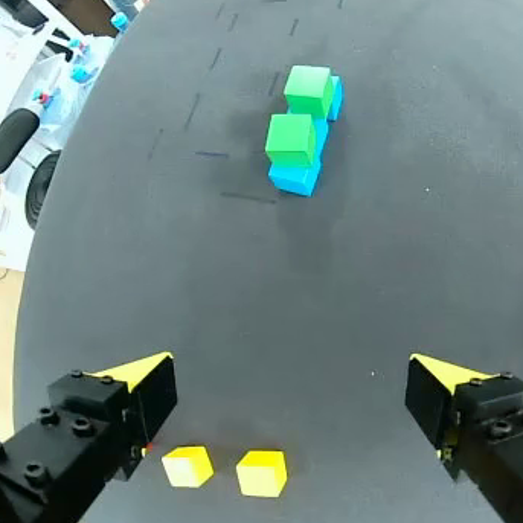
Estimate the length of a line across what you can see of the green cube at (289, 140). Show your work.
True size ~ 3.3 cm
Edges: (267, 140), (314, 140)
Apparent size = 314 - 267 = 47 px
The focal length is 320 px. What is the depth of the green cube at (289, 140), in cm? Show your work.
Distance = focal length * true size / apparent size = 320 * 3.3 / 47 = 22.5 cm
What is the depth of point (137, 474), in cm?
24.4
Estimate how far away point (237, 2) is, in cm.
34.1
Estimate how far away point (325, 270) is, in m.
0.247
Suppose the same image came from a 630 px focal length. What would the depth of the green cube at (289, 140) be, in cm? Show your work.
Distance = focal length * true size / apparent size = 630 * 3.3 / 47 = 44.2 cm
